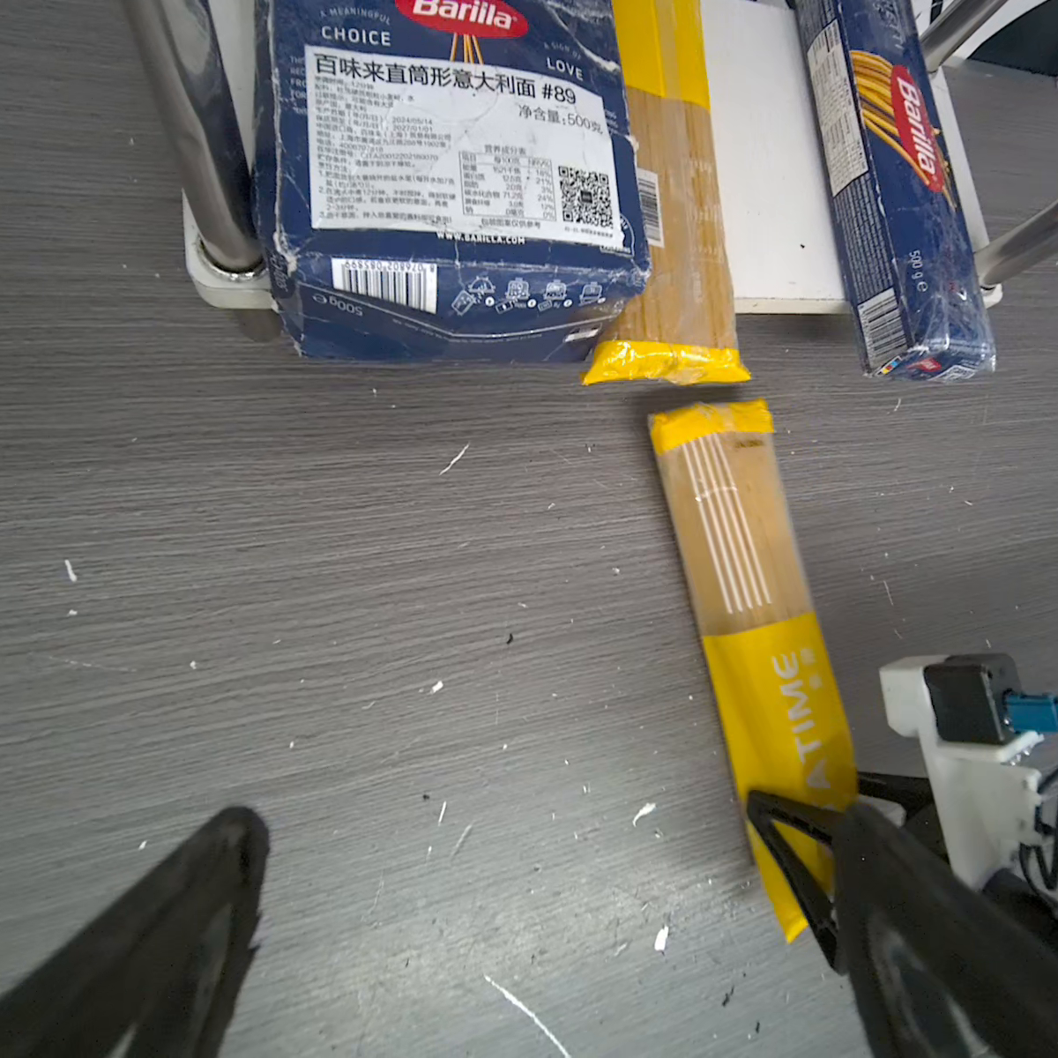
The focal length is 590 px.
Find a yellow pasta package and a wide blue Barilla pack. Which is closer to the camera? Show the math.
Yellow pasta package: at (736, 530), depth ≈ 33.5 cm
Wide blue Barilla pack: at (453, 183), depth ≈ 21.6 cm
Comparison: 21.6 < 33.5
Closer: wide blue Barilla pack
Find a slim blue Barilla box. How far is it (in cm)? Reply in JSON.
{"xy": [890, 183], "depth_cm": 34.7}
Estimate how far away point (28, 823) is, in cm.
25.0
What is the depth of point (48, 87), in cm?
31.1
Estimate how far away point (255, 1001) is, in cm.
26.0
